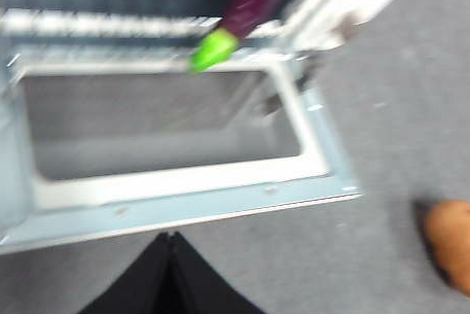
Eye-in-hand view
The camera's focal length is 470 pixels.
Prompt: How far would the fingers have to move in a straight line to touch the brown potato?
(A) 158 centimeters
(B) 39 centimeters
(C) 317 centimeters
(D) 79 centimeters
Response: B

